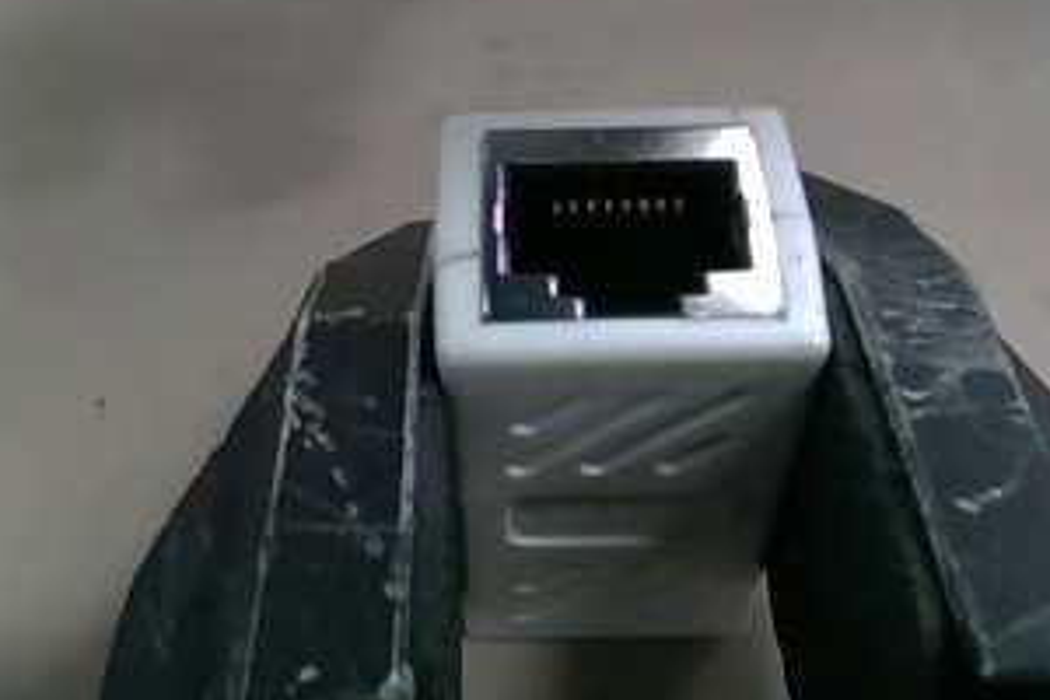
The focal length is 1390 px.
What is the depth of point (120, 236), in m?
0.12
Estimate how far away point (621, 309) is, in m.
0.08
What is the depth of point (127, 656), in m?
0.06
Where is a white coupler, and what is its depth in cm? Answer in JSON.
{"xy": [614, 355], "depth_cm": 7.3}
